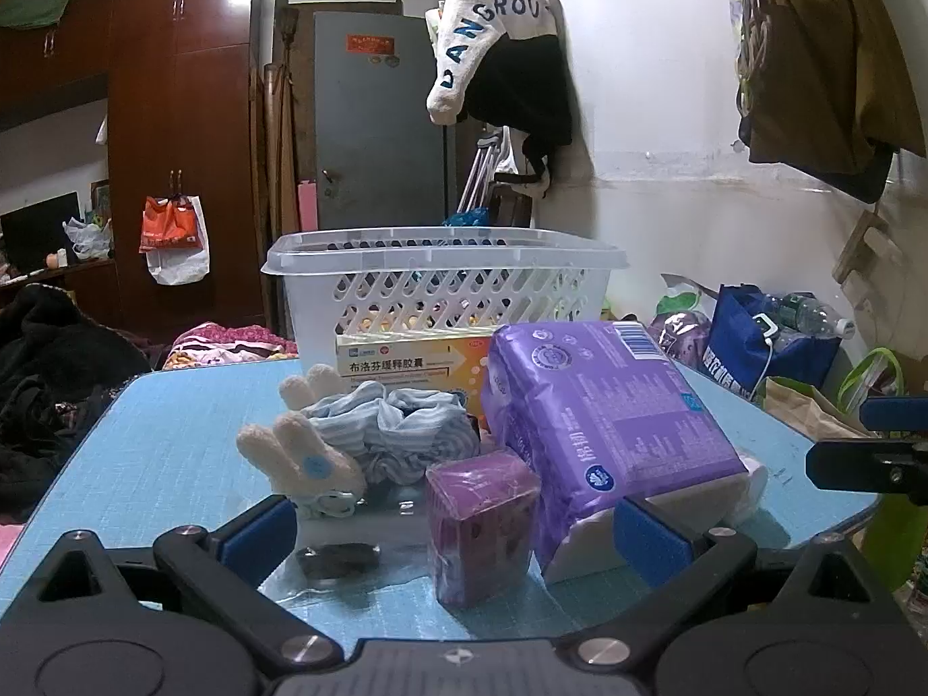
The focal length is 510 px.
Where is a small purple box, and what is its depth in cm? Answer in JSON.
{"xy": [480, 525], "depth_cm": 18.8}
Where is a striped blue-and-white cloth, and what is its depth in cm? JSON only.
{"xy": [397, 430], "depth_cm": 24.0}
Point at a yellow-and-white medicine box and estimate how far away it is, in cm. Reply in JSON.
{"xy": [414, 363], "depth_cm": 34.8}
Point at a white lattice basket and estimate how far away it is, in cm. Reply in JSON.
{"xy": [447, 285], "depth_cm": 34.9}
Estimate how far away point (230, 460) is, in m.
0.320
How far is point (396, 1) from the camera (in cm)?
235.1
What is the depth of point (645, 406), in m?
0.222
